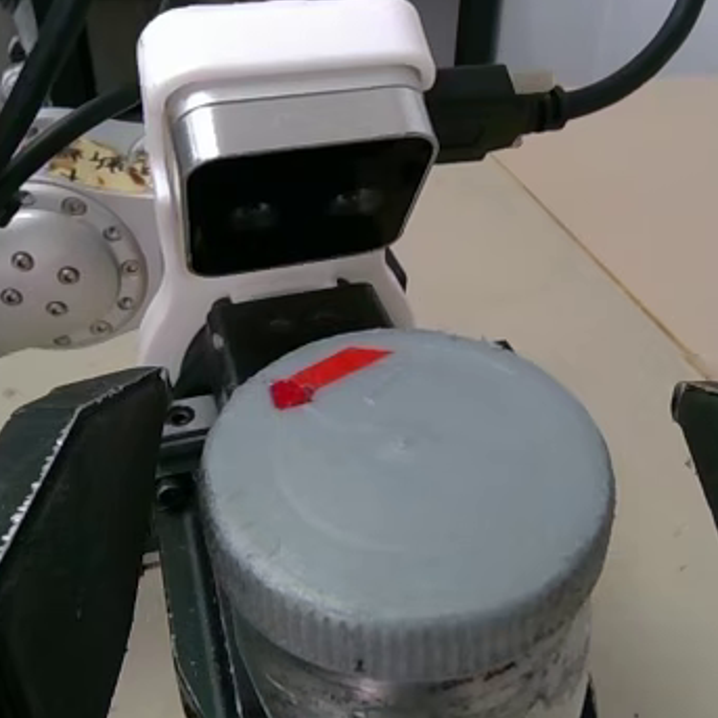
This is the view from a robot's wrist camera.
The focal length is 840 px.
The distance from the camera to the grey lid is 86 mm.
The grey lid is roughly 43 mm across.
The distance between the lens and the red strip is 103 mm.
